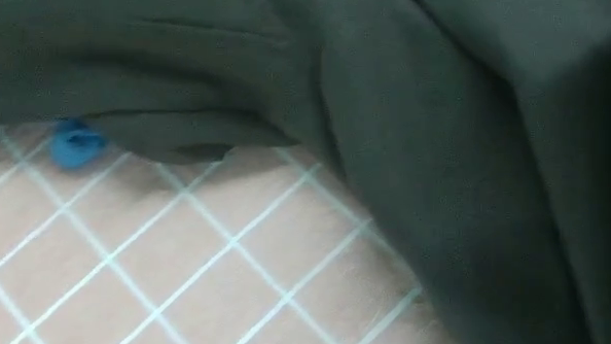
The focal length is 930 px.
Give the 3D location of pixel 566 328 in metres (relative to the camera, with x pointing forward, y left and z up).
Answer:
(0.360, -0.101, -0.060)

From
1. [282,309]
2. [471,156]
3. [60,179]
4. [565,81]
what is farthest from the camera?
[60,179]

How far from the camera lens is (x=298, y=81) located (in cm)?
42.9

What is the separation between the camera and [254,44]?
0.43m

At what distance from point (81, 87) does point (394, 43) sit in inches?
5.80

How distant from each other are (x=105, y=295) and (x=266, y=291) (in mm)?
78

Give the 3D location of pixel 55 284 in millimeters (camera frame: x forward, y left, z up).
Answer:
(454, 119, -53)

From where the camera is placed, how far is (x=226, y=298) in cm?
43.2

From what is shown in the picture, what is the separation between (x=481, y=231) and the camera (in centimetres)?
37.3

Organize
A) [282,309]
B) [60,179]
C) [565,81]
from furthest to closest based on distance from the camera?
1. [60,179]
2. [282,309]
3. [565,81]

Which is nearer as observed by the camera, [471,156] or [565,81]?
[565,81]

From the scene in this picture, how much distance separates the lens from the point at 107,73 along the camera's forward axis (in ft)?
1.42

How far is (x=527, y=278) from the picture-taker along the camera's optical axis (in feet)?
1.20

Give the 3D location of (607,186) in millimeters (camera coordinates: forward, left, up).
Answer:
(342, -112, -6)

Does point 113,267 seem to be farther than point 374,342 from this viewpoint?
Yes

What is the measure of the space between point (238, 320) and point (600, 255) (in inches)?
6.56

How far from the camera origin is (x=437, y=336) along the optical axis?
40.2 centimetres

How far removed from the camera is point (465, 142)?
38.9cm

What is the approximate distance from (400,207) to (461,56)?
0.07 m

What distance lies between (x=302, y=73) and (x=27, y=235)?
6.36 inches

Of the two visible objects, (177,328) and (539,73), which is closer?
(539,73)

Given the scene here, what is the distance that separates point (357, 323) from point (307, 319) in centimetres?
2.3

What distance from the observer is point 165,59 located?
43.1 centimetres
